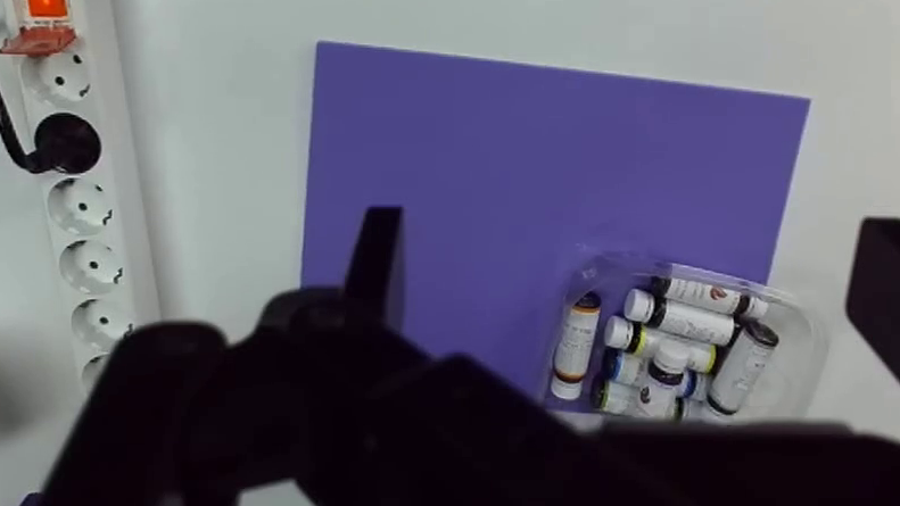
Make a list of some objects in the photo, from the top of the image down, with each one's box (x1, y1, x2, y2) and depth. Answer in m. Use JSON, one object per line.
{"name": "purple sheet", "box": [302, 42, 809, 399], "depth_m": 0.569}
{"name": "black power plug", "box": [32, 113, 102, 174], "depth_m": 0.507}
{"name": "clear plastic container", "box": [537, 251, 828, 428], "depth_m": 0.635}
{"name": "small paint bottle", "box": [650, 275, 768, 320], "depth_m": 0.566}
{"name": "small paint bottle", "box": [624, 289, 735, 346], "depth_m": 0.570}
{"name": "small paint bottle", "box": [550, 292, 601, 400], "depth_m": 0.583}
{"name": "small paint bottle", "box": [604, 316, 717, 373], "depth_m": 0.575}
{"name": "small paint bottle", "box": [705, 321, 779, 416], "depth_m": 0.558}
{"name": "small paint bottle", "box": [633, 341, 687, 420], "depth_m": 0.569}

